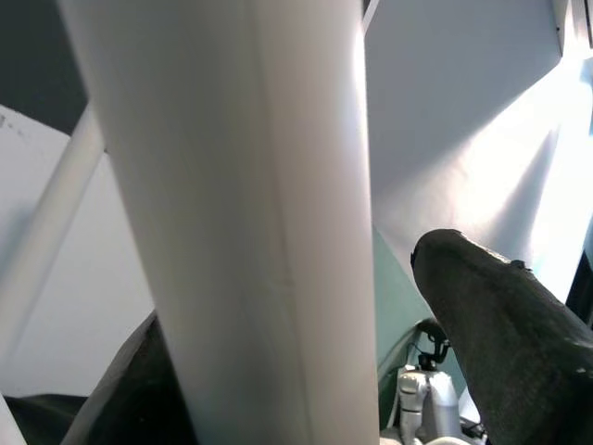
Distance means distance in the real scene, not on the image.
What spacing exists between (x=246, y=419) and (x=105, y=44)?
0.059m

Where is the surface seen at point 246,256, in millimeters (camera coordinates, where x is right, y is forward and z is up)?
(-8, 54, -4)

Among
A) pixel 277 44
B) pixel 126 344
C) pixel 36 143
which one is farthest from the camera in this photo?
pixel 36 143

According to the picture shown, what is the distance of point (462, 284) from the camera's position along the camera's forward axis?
0.079 meters

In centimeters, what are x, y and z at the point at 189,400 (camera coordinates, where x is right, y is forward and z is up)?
(-1.9, 6.2, -2.9)

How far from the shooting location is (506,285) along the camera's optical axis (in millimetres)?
69

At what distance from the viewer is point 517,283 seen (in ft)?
0.225

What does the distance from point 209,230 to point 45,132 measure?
0.353 m

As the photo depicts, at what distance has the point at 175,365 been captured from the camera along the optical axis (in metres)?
0.062

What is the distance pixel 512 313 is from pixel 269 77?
55 millimetres

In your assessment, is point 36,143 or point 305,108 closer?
point 305,108

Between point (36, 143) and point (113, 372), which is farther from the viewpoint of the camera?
point (36, 143)

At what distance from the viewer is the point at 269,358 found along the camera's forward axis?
58 mm

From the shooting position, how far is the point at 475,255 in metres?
0.082

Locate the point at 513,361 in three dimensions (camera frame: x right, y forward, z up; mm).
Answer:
(34, 61, -22)

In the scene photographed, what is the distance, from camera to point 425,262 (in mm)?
96

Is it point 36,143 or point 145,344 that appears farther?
point 36,143

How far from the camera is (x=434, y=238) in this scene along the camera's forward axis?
0.314 ft

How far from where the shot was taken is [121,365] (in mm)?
62

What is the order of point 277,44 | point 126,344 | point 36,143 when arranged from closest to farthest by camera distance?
point 277,44, point 126,344, point 36,143

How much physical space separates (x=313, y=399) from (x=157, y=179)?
0.137ft

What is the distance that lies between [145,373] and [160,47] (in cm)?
4.9
